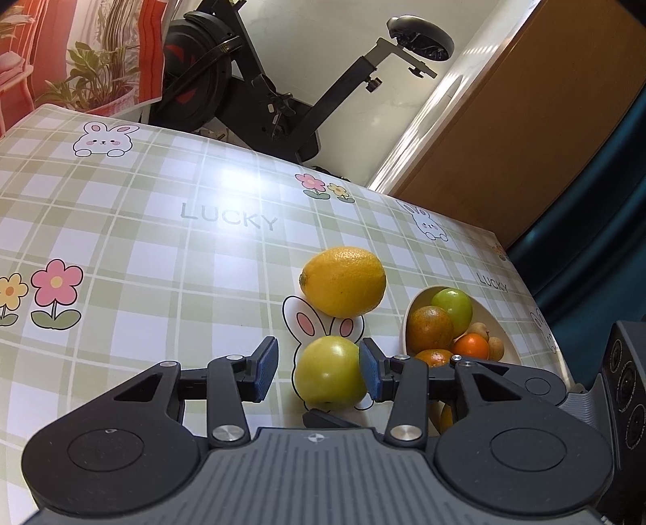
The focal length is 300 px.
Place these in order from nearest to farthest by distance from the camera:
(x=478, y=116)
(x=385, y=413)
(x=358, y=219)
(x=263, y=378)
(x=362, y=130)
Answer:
1. (x=263, y=378)
2. (x=385, y=413)
3. (x=358, y=219)
4. (x=478, y=116)
5. (x=362, y=130)

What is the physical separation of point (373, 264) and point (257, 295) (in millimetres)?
87

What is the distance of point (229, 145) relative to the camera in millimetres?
335

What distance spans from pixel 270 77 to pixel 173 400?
4.204 ft

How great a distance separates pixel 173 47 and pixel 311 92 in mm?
573

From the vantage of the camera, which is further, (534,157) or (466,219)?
(466,219)

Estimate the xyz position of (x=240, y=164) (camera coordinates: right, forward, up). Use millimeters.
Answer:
(-86, 317, 122)

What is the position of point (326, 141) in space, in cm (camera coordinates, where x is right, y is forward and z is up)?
(3.6, 116.2, 54.2)

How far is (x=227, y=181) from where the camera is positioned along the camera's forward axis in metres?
0.29

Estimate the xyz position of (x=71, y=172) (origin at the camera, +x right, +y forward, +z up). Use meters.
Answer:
(-0.224, 0.195, 0.091)

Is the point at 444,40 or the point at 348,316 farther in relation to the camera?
the point at 444,40

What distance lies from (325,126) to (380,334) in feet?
3.57

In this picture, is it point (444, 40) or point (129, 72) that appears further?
point (129, 72)

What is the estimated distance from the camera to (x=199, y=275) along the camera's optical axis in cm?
20.5

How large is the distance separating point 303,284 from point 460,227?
0.42 meters

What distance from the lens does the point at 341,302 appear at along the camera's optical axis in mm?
209

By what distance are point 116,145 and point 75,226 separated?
0.409ft

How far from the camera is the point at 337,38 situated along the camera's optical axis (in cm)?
88.9

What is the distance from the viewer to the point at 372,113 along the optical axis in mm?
1048

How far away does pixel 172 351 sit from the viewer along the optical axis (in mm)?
162

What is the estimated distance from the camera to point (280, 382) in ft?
0.60

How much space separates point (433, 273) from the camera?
13.94 inches

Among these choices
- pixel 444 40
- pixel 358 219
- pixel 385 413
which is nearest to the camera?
pixel 385 413
